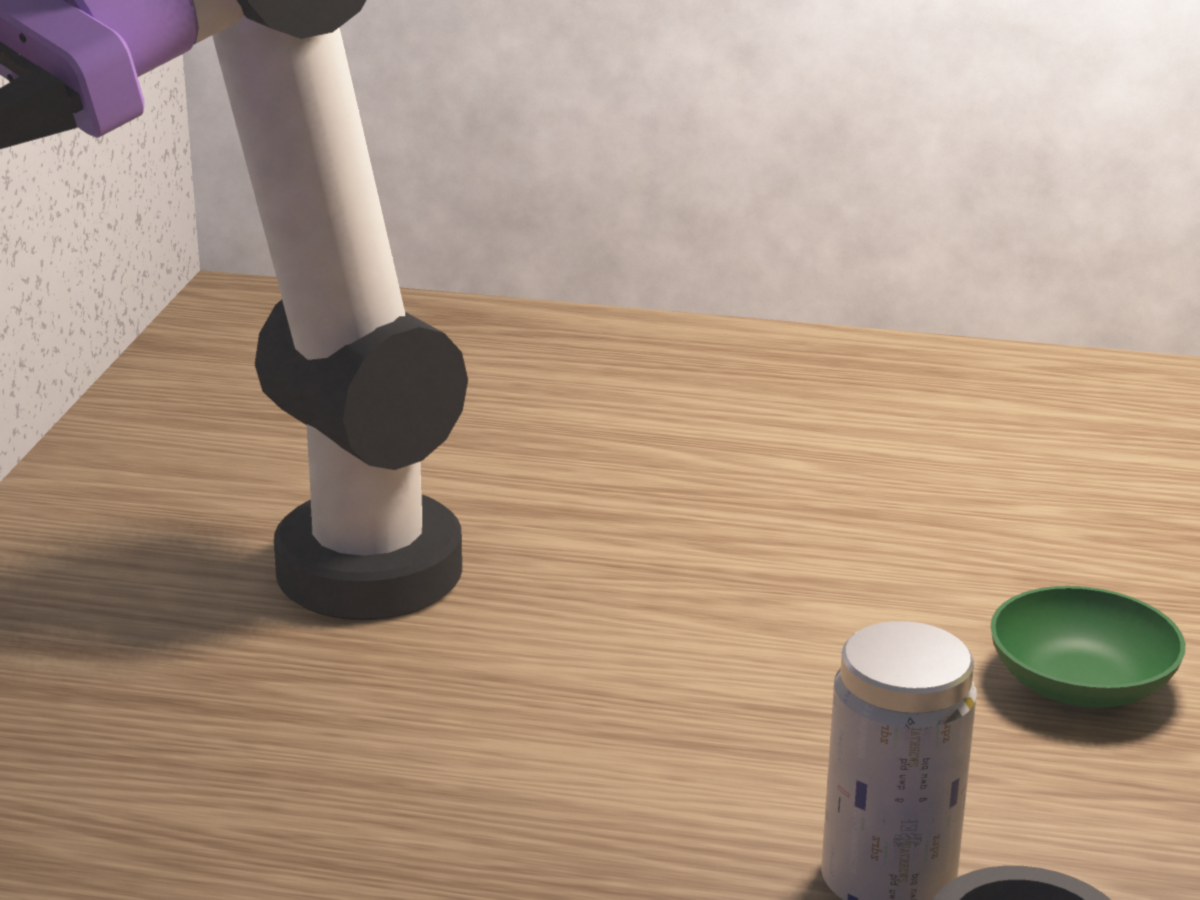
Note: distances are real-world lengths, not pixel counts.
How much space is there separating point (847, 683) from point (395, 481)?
0.391 meters

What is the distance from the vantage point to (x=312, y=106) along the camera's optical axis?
1226 mm

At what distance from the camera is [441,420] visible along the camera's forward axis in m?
1.353

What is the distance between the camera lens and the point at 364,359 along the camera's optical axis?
129.6 centimetres

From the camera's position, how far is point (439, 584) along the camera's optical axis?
4.562 feet

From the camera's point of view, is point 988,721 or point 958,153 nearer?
point 988,721

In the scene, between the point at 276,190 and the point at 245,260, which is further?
the point at 245,260

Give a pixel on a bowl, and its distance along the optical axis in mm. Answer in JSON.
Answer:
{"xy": [1087, 645], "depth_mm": 1351}

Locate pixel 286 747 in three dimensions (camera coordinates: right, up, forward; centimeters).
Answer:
(-18.0, -17.1, 125.5)

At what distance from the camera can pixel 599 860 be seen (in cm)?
116.5

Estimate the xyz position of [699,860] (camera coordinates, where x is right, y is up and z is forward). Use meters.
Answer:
(0.053, -0.219, 1.166)

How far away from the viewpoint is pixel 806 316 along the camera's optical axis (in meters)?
1.797

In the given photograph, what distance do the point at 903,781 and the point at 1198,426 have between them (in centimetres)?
65.5

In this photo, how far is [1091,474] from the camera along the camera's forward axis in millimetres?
1565

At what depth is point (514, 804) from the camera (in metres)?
1.209

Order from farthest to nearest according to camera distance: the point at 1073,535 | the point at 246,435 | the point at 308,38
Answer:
the point at 246,435 > the point at 1073,535 > the point at 308,38

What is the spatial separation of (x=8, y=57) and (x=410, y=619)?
0.439 m

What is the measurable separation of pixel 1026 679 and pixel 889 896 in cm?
21.9
